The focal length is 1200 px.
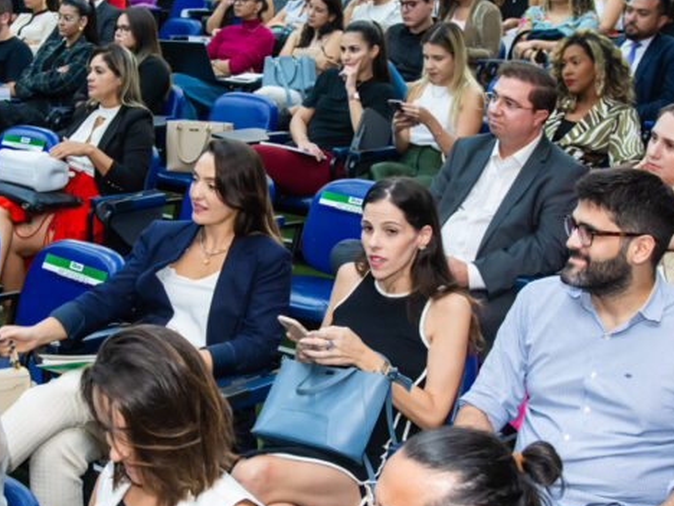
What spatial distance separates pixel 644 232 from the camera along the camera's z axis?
2607 mm

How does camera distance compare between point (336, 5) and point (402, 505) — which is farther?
point (336, 5)

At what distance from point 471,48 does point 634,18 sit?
1.18 m

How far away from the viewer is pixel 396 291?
3031 mm

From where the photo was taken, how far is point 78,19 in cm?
639

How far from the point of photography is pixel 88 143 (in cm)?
508

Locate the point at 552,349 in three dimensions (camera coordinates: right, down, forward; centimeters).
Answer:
(47, 21, 271)

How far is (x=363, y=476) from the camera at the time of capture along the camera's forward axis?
281 cm

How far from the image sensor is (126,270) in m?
3.53

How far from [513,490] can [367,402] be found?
1084 millimetres

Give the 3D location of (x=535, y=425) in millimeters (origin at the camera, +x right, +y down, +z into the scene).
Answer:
(440, 388, 2748)

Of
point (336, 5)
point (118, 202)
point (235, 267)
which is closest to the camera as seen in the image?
point (235, 267)

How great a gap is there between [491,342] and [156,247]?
3.49 feet

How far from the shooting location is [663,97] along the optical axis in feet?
19.1

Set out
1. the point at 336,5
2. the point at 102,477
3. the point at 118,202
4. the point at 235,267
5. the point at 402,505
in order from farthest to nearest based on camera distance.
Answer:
1. the point at 336,5
2. the point at 118,202
3. the point at 235,267
4. the point at 102,477
5. the point at 402,505

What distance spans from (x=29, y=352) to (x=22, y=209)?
4.24 ft

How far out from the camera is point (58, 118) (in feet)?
19.8

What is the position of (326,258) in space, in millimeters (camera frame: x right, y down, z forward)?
(-41, 21, 4331)

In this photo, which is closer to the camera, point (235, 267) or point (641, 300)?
point (641, 300)

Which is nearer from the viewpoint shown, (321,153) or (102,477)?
(102,477)

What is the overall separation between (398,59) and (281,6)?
156 inches

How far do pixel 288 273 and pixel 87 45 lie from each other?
3393mm

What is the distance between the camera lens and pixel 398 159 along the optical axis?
5311 millimetres
